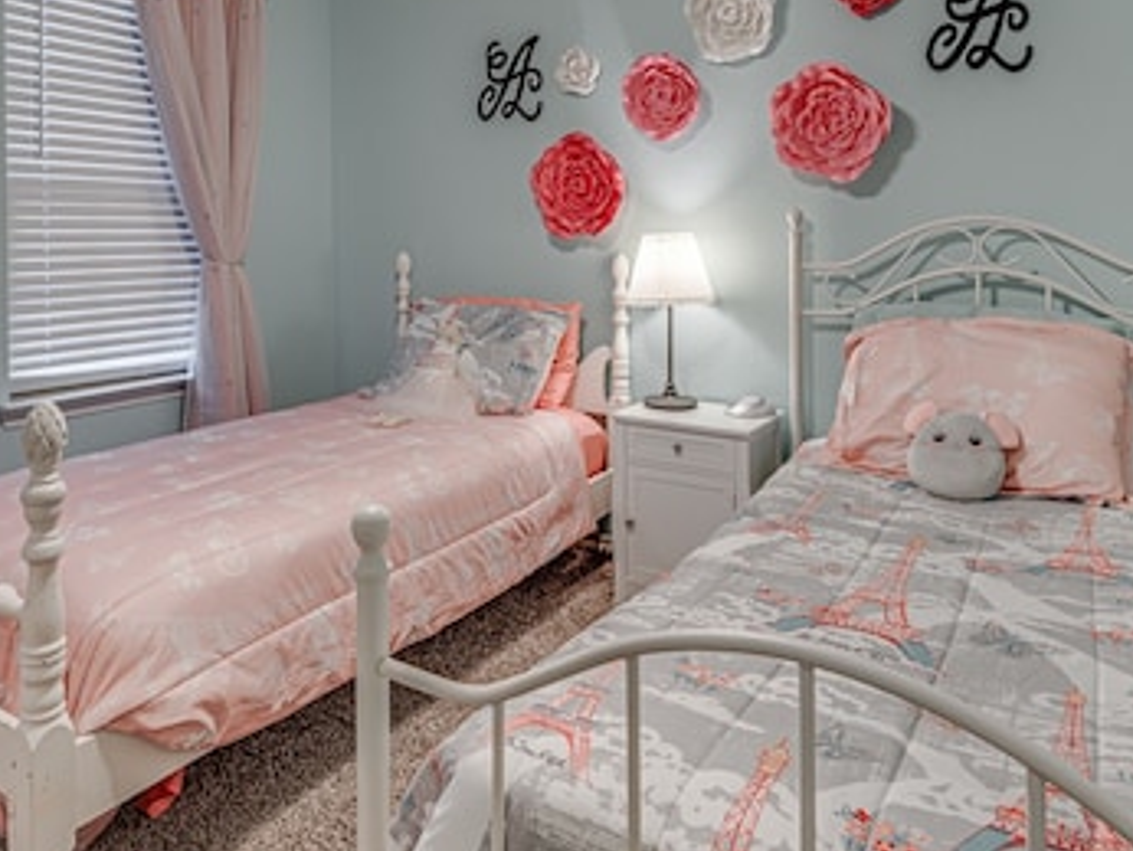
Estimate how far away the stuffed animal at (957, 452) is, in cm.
225.4
